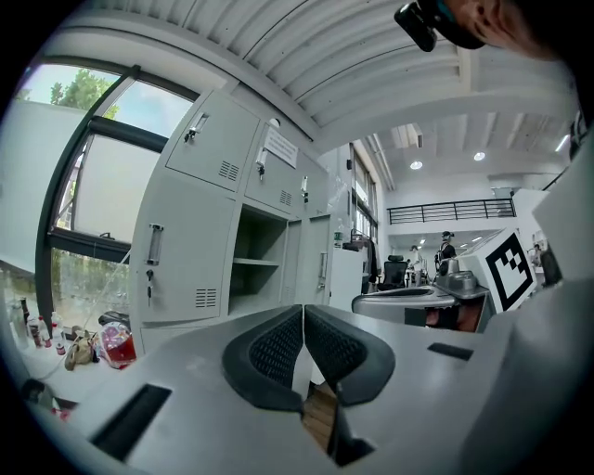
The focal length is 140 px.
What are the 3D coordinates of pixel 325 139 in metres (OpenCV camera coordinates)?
(0.333, -1.244, 1.558)

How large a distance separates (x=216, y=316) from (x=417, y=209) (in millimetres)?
6969

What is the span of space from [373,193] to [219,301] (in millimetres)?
6192

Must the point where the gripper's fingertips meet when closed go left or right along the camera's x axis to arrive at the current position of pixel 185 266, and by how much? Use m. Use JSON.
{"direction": "left", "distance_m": 0.341}

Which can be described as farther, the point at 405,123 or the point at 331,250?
the point at 405,123

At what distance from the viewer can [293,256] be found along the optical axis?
621mm

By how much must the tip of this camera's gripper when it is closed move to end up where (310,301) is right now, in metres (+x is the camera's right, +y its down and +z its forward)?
(0.035, 0.191, 0.390)

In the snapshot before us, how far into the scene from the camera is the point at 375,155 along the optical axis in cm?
426.5

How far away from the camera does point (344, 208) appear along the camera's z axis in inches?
47.66

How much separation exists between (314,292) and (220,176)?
0.54 m

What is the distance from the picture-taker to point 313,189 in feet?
2.73

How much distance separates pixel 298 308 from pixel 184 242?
41.3cm

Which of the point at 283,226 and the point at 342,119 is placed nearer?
the point at 283,226

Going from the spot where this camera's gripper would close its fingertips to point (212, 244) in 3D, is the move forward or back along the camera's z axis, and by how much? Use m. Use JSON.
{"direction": "forward", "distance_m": 0.301}

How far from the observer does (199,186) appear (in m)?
0.38

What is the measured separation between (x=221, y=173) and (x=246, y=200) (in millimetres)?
135

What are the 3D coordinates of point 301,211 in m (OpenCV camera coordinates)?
(0.012, -0.136, 0.743)

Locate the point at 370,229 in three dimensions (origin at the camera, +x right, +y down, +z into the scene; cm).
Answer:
(239.2, -26.0, 438.4)

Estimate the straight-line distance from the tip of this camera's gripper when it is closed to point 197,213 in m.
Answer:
0.44

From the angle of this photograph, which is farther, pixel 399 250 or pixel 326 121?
pixel 399 250

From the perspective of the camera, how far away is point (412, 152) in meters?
3.86

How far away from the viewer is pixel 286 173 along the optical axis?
2.205 ft

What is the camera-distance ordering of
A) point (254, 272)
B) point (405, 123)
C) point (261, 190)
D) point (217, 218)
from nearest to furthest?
point (217, 218) → point (261, 190) → point (254, 272) → point (405, 123)

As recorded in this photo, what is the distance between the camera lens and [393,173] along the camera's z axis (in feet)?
17.35

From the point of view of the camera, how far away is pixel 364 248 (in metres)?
2.35

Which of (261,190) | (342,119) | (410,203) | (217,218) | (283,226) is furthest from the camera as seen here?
(410,203)

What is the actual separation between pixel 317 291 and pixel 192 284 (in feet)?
1.37
